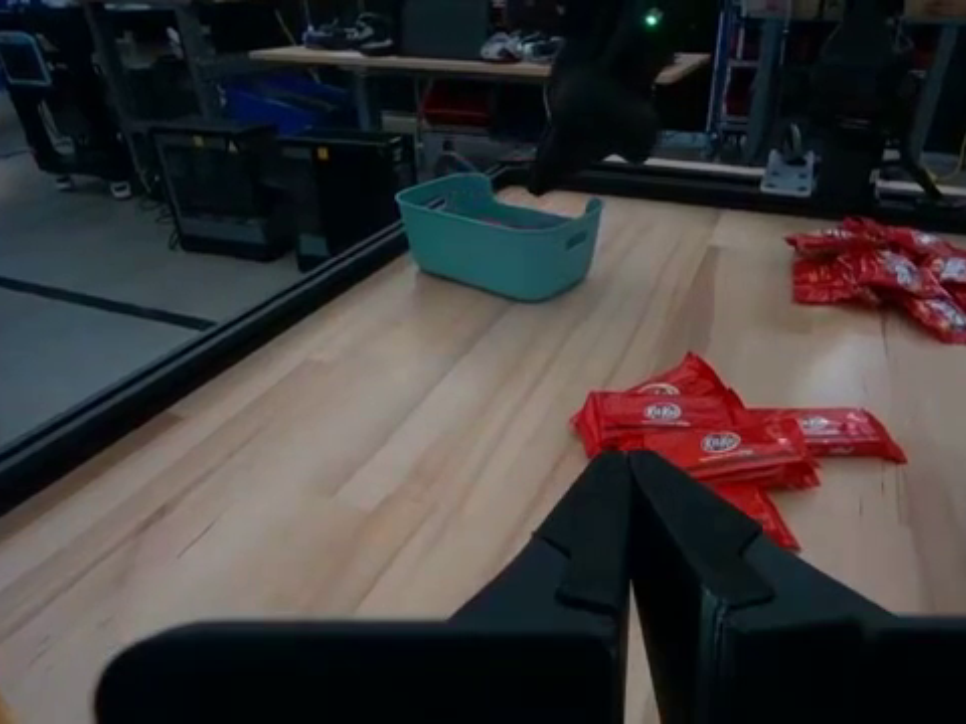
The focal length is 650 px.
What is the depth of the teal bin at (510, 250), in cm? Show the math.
Real size ~ 14.9 cm
Edge pixels: (403, 216), (592, 257)
Apparent size = sqrt((592 - 403)**2 + (257 - 216)**2) = 193 px
Distance from the camera = focal length * real size / apparent size = 650 * 14.9 / 193 = 50.2 cm
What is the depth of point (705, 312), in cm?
47.3
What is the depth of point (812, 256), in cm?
54.6
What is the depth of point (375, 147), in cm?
227.2
